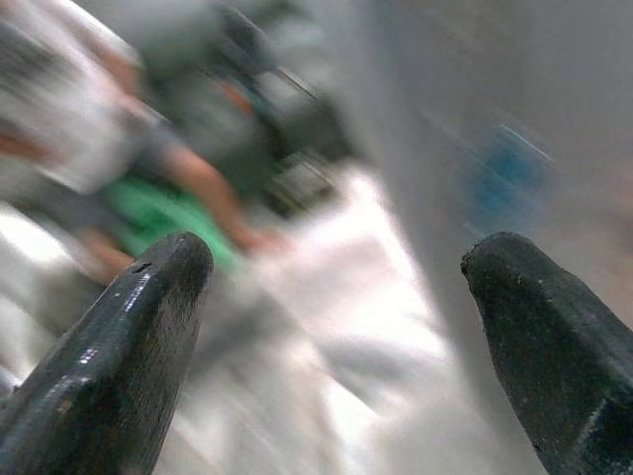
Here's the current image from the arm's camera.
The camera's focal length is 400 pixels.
The depth of point (x=536, y=325) is 7 cm.
The Euclidean distance from point (x=300, y=412) to point (x=318, y=418) measures 5 cm.
From the viewpoint of this photo, point (x=318, y=418) is 89 cm away.
Comparing point (x=352, y=460) with point (x=535, y=445), the object at greater depth is point (x=352, y=460).
